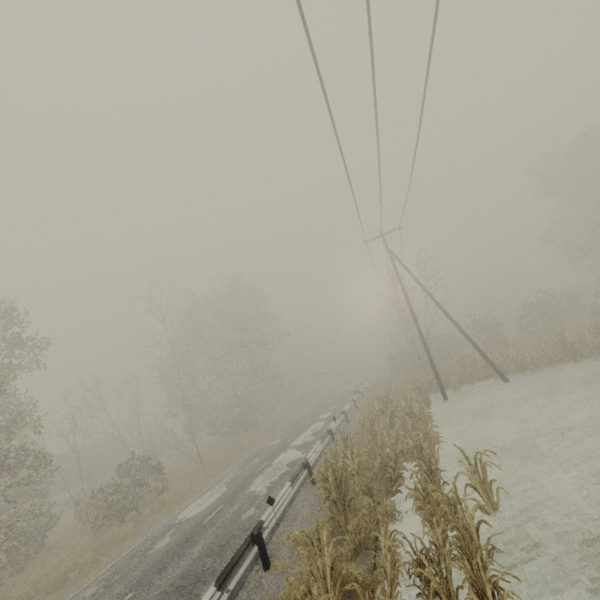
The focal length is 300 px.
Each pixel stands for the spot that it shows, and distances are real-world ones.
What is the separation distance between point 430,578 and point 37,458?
1412 cm

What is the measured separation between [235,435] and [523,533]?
3254 cm

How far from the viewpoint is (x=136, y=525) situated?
1620cm

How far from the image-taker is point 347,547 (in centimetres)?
754

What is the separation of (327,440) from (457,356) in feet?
77.7

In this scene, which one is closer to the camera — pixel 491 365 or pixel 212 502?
pixel 212 502

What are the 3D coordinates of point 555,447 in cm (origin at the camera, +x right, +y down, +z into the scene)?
(850, 491, 998)

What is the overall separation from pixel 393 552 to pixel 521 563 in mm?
2699

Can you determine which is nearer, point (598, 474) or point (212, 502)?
point (598, 474)

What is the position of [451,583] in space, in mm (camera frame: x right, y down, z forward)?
(2592, 4856, 5137)

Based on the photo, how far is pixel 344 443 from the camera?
11867 millimetres

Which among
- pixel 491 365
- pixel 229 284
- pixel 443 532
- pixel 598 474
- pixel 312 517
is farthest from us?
pixel 229 284

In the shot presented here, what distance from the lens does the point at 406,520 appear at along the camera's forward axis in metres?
8.97

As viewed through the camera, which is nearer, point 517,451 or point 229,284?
point 517,451

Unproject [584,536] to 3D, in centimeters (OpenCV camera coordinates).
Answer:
(598, 498, 631)

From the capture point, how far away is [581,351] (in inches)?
716

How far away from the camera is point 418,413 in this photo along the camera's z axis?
618 inches

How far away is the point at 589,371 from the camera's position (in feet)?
50.5

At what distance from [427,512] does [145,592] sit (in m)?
8.40

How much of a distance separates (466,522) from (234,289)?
31.0m

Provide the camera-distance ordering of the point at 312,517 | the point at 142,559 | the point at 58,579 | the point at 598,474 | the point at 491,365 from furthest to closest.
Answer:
the point at 491,365
the point at 58,579
the point at 142,559
the point at 312,517
the point at 598,474

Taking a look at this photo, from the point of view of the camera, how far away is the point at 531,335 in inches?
1184
